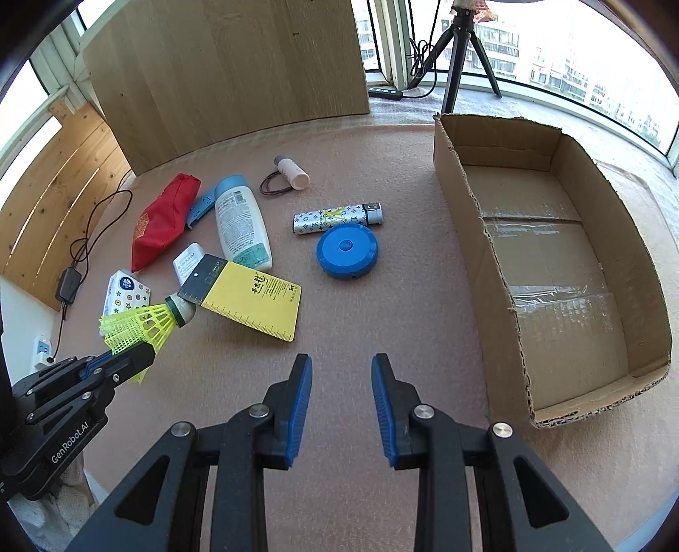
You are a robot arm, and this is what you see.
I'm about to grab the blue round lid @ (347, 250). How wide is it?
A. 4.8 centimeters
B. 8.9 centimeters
A
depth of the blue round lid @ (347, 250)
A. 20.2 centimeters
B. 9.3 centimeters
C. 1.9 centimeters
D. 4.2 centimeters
A
